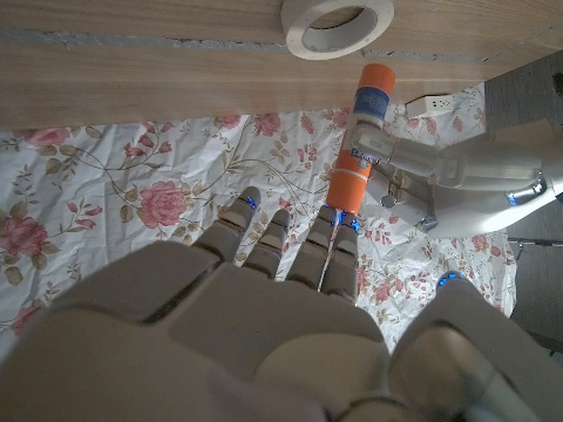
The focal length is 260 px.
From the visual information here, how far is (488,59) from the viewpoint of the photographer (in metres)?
0.387

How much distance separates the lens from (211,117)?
42.2 cm

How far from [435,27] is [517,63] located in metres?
0.301

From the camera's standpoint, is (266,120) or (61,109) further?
(266,120)

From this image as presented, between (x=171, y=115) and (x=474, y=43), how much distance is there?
1.400 ft

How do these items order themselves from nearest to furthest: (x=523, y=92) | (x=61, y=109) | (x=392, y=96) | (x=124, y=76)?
(x=124, y=76), (x=61, y=109), (x=392, y=96), (x=523, y=92)

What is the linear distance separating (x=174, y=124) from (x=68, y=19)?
213 millimetres

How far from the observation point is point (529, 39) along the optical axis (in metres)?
0.344

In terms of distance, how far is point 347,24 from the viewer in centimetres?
24.0

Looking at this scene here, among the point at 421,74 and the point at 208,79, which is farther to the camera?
the point at 421,74

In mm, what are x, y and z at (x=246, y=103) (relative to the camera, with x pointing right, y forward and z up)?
(-47, 397, 143)

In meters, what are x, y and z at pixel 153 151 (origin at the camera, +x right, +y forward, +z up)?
(-0.184, 0.421, 0.079)

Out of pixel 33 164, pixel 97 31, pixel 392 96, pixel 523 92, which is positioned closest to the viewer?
pixel 97 31

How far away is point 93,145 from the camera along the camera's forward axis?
1.326 ft

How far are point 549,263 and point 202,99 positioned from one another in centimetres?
205.7

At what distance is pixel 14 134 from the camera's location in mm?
366

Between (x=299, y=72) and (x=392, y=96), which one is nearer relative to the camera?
(x=299, y=72)

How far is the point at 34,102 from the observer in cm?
30.3

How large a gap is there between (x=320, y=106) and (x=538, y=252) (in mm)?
1860

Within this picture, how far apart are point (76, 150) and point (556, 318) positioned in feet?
7.652

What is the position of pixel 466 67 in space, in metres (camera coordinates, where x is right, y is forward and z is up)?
(0.310, 0.406, 0.223)

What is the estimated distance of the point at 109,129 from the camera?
395mm

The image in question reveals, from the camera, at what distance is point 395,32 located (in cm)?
27.6
